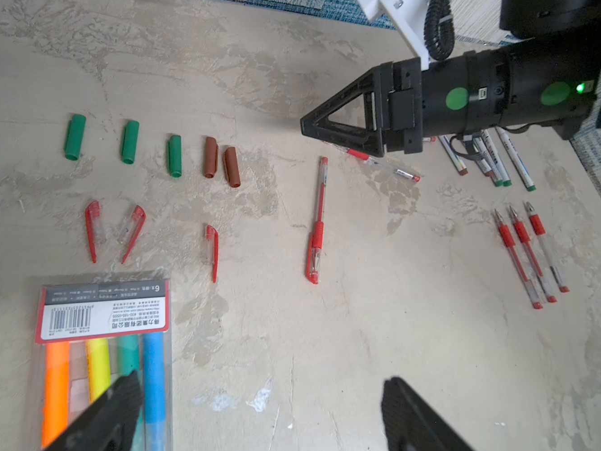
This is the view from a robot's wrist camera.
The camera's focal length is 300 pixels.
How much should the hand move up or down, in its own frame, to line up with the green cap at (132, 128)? Up 1.2 in
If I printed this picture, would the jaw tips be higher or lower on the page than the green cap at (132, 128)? Lower
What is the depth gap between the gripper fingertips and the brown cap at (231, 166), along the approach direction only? ~9.9 in
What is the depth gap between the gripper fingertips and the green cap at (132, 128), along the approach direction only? ~9.7 in
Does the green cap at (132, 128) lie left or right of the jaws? Left
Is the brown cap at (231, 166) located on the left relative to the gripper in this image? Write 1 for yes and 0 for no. 1
